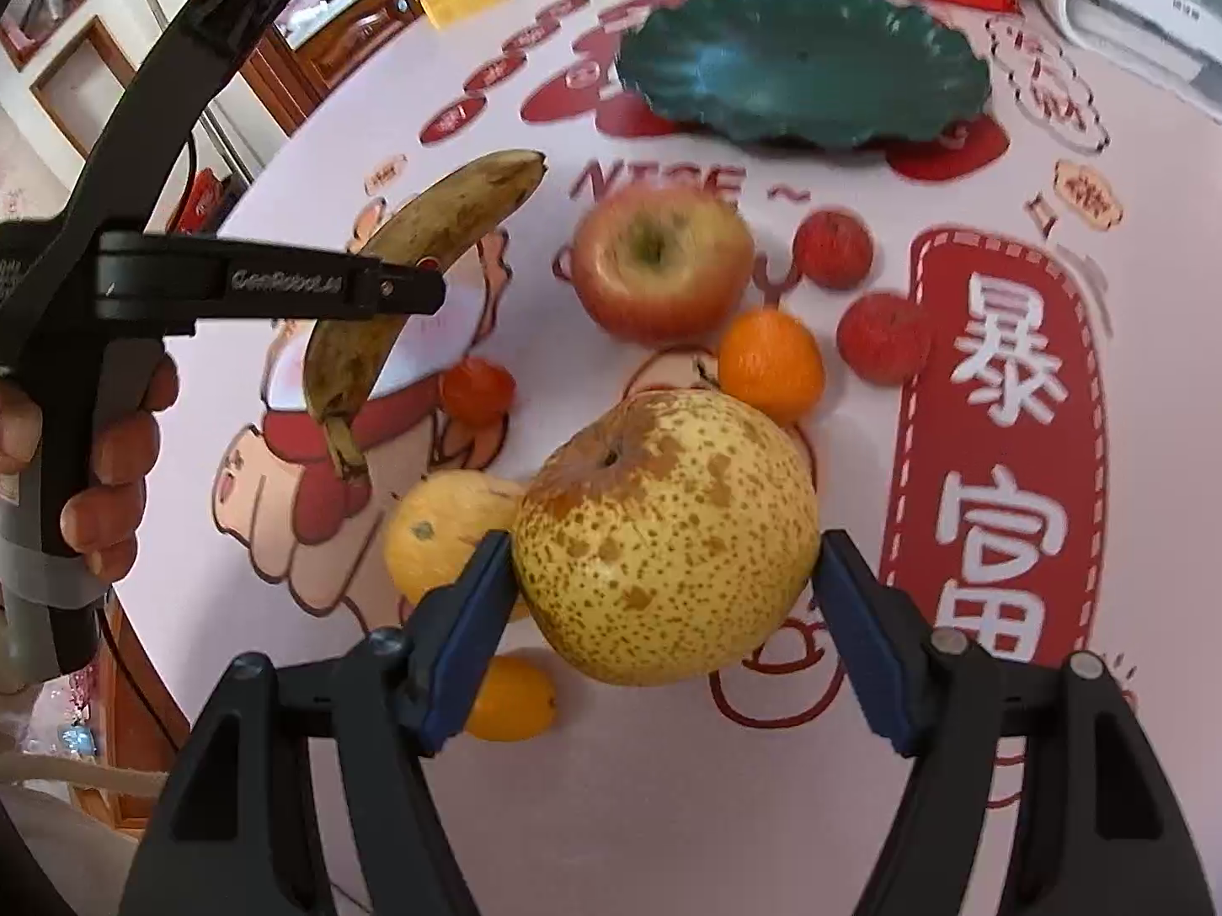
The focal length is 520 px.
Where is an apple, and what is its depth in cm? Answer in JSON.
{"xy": [661, 260], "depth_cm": 16.0}
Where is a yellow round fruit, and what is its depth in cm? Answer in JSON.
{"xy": [516, 697], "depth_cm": 13.1}
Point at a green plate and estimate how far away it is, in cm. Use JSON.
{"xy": [815, 62], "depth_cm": 26.1}
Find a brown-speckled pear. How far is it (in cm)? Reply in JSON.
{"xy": [665, 537], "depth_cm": 8.6}
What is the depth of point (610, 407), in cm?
19.3
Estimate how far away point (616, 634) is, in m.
0.086
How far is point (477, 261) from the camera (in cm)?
24.2
